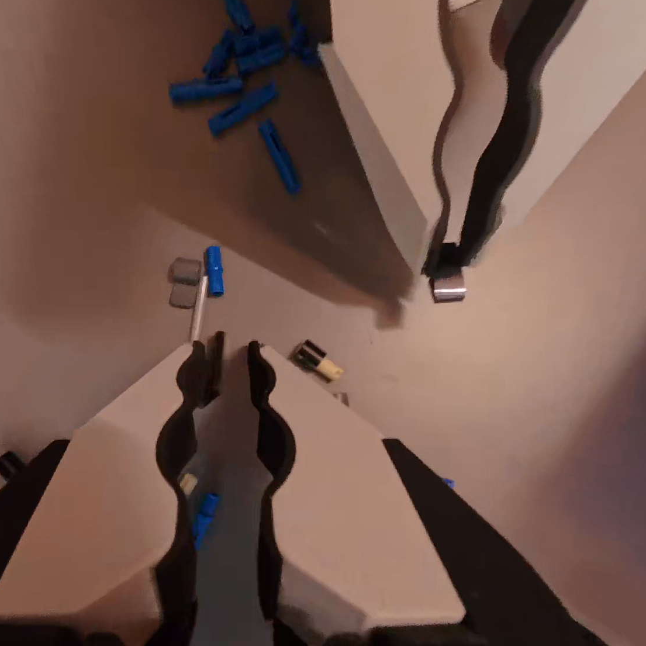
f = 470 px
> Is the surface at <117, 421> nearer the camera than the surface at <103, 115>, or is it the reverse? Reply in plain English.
Going with the surface at <117, 421>.
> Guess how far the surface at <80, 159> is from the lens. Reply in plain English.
Its depth is about 6.1 inches.
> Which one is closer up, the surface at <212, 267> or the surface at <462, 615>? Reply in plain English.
The surface at <462, 615> is nearer the lens.
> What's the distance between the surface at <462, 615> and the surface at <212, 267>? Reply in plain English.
I get 4.7 inches.
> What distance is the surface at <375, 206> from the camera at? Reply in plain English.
6.6 inches or so.
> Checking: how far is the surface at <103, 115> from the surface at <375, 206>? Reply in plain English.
My estimate is 3.8 inches.
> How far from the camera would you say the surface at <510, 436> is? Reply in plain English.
It's 6.4 inches away.
